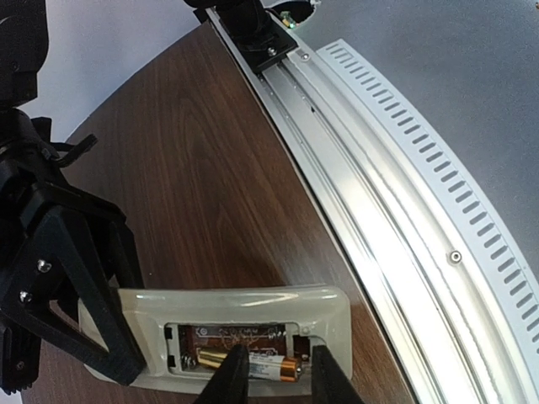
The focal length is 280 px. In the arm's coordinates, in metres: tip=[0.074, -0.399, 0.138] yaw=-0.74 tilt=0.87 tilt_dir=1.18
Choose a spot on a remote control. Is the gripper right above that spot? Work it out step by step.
Remote control: pixel (253, 304)
Spot straight below the gripper: (286, 355)
Offset right in the image ≈ -0.012 m
Offset up in the image ≈ 0.020 m
Image right, in the arm's axes = (cos(yaw), sin(yaw)) = (cos(-0.74), sin(-0.74)) = (0.738, -0.674)
Image up, in the arm's axes = (-sin(yaw), cos(yaw)) = (0.674, 0.738)
Move = offset right * image right + offset up * image up = -0.012 * (0.738, -0.674) + 0.020 * (0.674, 0.738) = (0.005, 0.023) m
New position = tip + move = (0.074, -0.399) + (0.005, 0.023) = (0.079, -0.376) m
Length of the move = sqrt(0.005^2 + 0.023^2) = 0.024 m
Lined up (within 0.02 m)? 0.024 >= 0.02, so no
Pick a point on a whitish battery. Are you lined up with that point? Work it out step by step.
Whitish battery: pixel (274, 367)
Spot straight below the gripper: (286, 355)
Offset right in the image ≈ -0.004 m
Offset up in the image ≈ -0.005 m
Image right, in the arm's axes = (cos(yaw), sin(yaw)) = (cos(-0.74), sin(-0.74)) = (0.738, -0.674)
Image up, in the arm's axes = (-sin(yaw), cos(yaw)) = (0.674, 0.738)
Move = offset right * image right + offset up * image up = -0.004 * (0.738, -0.674) + (-0.005) * (0.674, 0.738) = (-0.006, -0.001) m
New position = tip + move = (0.074, -0.399) + (-0.006, -0.001) = (0.068, -0.400) m
Length of the move = sqrt((-0.006)^2 + (-0.001)^2) = 0.006 m
Lined up (within 0.02 m)? 0.006 < 0.02, so yes
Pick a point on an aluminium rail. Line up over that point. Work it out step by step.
Aluminium rail: pixel (396, 203)
Spot straight below the gripper: (286, 355)
Offset right in the image ≈ 0.053 m
Offset up in the image ≈ 0.104 m
Image right, in the arm's axes = (cos(yaw), sin(yaw)) = (cos(-0.74), sin(-0.74)) = (0.738, -0.674)
Image up, in the arm's axes = (-sin(yaw), cos(yaw)) = (0.674, 0.738)
Move = offset right * image right + offset up * image up = 0.053 * (0.738, -0.674) + 0.104 * (0.674, 0.738) = (0.109, 0.041) m
New position = tip + move = (0.074, -0.399) + (0.109, 0.041) = (0.183, -0.358) m
Length of the move = sqrt(0.109^2 + 0.041^2) = 0.116 m
Lined up to begin with (within 0.02 m)? 0.116 >= 0.02, so no
